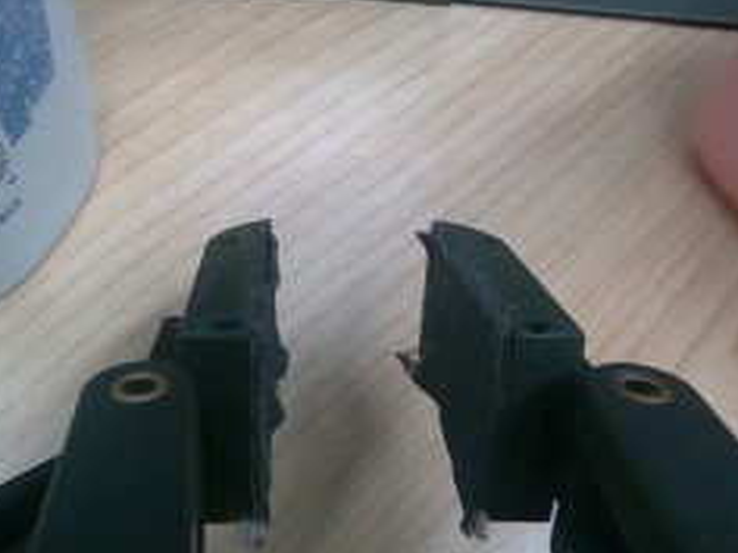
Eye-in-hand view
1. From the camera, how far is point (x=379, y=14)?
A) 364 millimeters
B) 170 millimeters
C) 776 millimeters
B
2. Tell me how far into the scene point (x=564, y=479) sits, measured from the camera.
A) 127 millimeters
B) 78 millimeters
B
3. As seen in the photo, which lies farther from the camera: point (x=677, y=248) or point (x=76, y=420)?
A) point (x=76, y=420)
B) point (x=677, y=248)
B
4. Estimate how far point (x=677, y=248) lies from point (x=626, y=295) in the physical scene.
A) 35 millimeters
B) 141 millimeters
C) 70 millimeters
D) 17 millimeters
D
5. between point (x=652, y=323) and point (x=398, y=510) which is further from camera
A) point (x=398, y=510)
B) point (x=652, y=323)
B
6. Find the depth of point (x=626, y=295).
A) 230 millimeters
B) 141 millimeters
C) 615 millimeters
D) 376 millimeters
B
